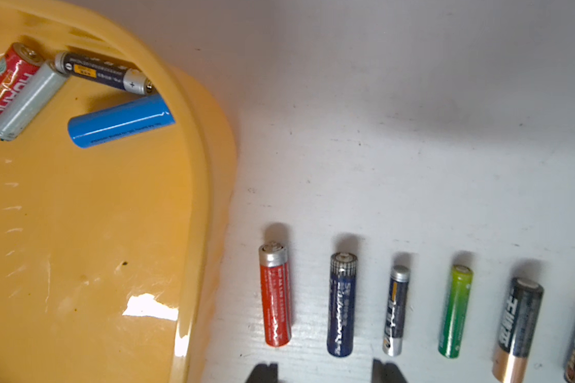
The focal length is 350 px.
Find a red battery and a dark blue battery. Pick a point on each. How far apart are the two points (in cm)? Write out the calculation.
Red battery: at (19, 63), depth: about 15.3 cm
Dark blue battery: at (342, 260), depth: about 16.5 cm
Difference in the image plane: about 16.6 cm
Depth difference = 16.5 - 15.3 = 1.2 cm
Distance = sqrt(difference in the image plane^2 + depth difference^2) = sqrt(16.6^2 + 1.2^2) = 16.6 cm
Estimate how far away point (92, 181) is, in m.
0.172
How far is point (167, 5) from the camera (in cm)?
15.8
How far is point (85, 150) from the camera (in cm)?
17.0
